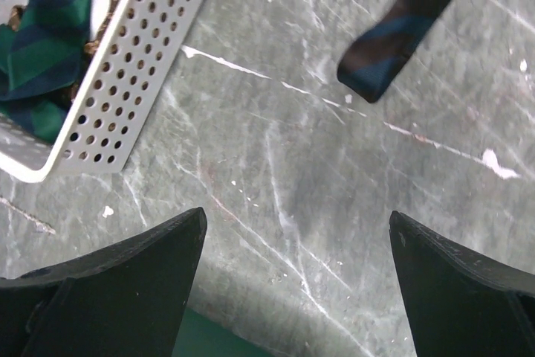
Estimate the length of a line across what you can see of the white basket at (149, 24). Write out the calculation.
Real size ≈ 19.3 cm
Opposite edges: (17, 177), (191, 22)
Apparent size = √((191 − 17)² + (177 − 22)²) = 233 px
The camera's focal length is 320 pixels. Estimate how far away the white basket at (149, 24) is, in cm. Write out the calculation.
Distance from the camera = focal length × real size ÷ apparent size = 320 × 19.3 ÷ 233 = 26.5 cm
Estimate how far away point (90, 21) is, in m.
0.323
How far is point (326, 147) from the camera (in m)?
0.283
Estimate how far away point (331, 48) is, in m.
0.286
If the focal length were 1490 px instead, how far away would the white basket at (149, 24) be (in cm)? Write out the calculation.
Distance from the camera = focal length × real size ÷ apparent size = 1490 × 19.3 ÷ 233 = 123.4 cm
